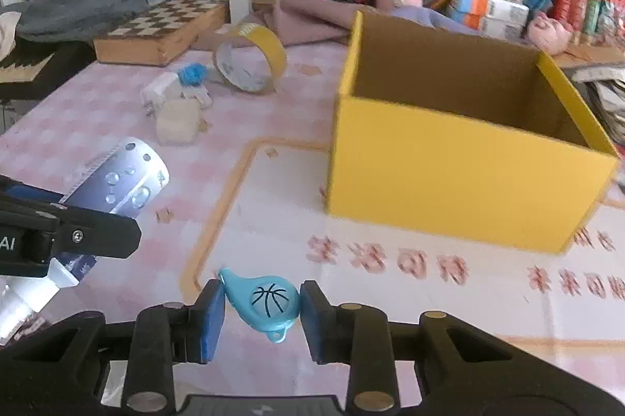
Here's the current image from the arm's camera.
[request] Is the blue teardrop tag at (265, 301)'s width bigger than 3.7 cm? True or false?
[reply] false
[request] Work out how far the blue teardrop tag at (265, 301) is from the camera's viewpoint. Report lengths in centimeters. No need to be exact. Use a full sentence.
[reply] Seen from the camera, the blue teardrop tag at (265, 301) lies at a depth of 15 cm.
